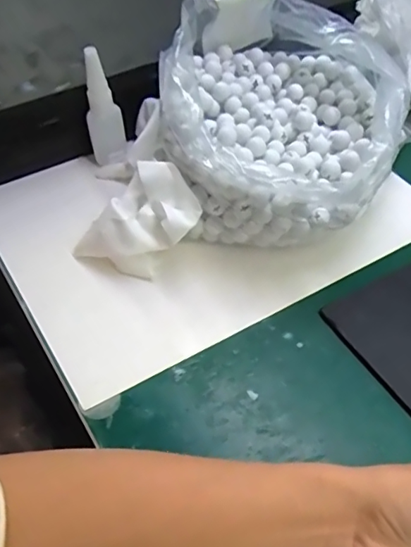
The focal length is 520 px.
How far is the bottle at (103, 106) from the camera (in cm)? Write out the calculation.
Endpoints: (86, 47), (109, 163)
Real span ≈ 10.9 cm
Span in pixels = sqrt((109 - 86)^2 + (163 - 47)^2) = 118 px
Distance = focal length * real span / span in pixels = 520 * 10.9 / 118 = 48.0 cm
